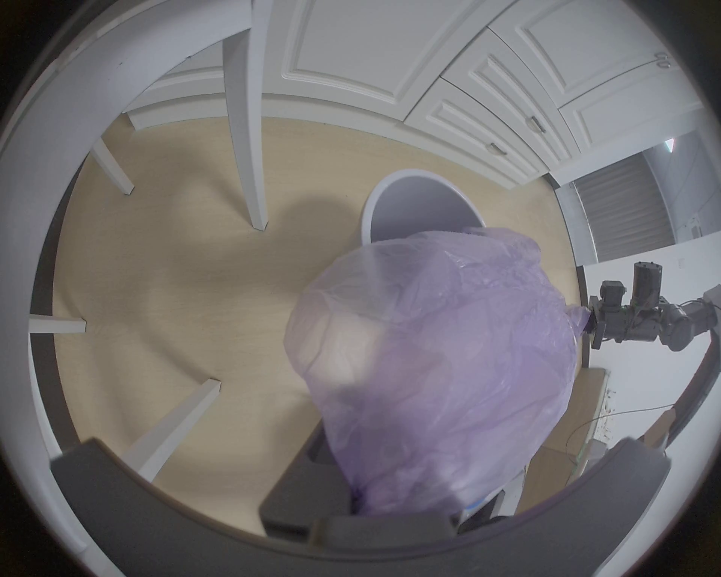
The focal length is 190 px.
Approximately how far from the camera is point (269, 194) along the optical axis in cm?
38.4

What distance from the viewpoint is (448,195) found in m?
0.259

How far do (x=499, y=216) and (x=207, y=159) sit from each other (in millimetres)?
1080

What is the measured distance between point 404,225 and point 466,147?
55.1 cm

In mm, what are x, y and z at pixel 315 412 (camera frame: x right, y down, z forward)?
(-93, 259, 359)

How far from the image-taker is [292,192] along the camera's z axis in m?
0.405

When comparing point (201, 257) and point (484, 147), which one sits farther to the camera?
point (484, 147)

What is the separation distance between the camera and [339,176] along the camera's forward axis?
456 mm

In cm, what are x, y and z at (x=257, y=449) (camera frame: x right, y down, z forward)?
(-21.2, 33.3, 30.0)

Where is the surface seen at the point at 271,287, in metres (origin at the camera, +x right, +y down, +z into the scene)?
(-0.175, -0.002, 0.364)

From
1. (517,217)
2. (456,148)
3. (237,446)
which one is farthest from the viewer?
(517,217)

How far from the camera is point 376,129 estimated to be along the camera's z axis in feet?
1.637

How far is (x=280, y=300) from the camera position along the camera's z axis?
1.205 feet

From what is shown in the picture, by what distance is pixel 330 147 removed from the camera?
460 millimetres

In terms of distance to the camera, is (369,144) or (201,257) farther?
(369,144)

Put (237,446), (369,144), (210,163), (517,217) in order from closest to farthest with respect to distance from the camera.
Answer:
(237,446), (210,163), (369,144), (517,217)

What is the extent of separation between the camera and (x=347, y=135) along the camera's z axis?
48.6cm

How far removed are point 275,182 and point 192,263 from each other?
0.826 feet

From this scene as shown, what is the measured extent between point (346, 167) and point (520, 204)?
3.556 ft

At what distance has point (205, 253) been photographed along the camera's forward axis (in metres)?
0.321

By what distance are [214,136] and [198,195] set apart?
18.5 centimetres

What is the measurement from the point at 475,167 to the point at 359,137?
20.94 inches

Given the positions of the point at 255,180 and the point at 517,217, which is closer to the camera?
the point at 255,180
